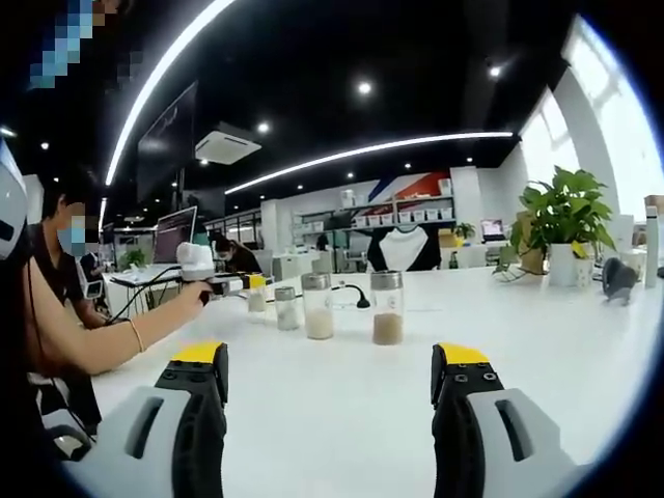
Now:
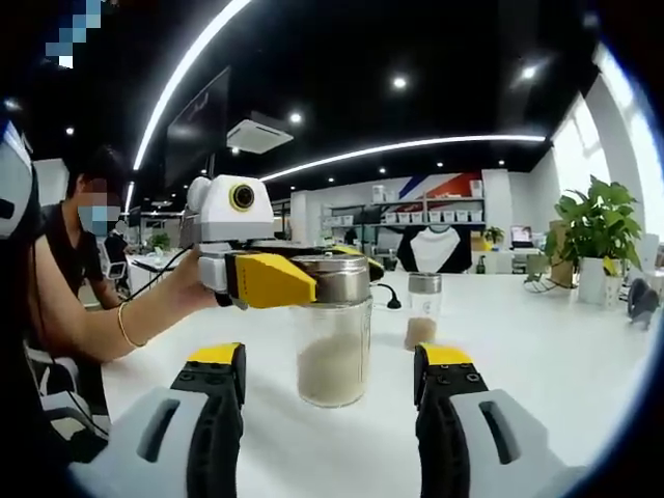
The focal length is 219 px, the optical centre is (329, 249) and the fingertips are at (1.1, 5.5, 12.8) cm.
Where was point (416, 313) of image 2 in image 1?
[382, 310]
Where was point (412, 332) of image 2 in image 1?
[378, 328]
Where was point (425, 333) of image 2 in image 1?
[392, 327]
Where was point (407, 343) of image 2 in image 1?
[375, 338]
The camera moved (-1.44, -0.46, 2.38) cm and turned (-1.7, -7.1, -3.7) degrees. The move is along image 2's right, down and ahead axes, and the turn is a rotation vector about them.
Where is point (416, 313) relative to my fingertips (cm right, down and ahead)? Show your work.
Match in image 1: (382, 310)
Lens distortion: too large to triangulate
Estimated depth ≈ 30.7 cm
Right of the camera ≈ 13.4 cm
Down from the camera ≈ 10.0 cm
From the fingertips = (right, down, depth) - fingertips = (13.4, 10.0, 30.7) - (1.1, 5.5, 12.8) = (12.3, 4.5, 17.9) cm
Would the fingertips close on that exact spot? no
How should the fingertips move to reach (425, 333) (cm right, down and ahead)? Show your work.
Match in image 1: (392, 327)
Lens distortion: too large to triangulate
Estimated depth ≈ 29.8 cm
Right of the camera ≈ 15.0 cm
Down from the camera ≈ 13.1 cm
From the fingertips = (right, down, depth) - fingertips = (15.0, 13.1, 29.8) - (1.1, 5.5, 12.8) = (13.9, 7.6, 17.0) cm
Would the fingertips close on that exact spot? no
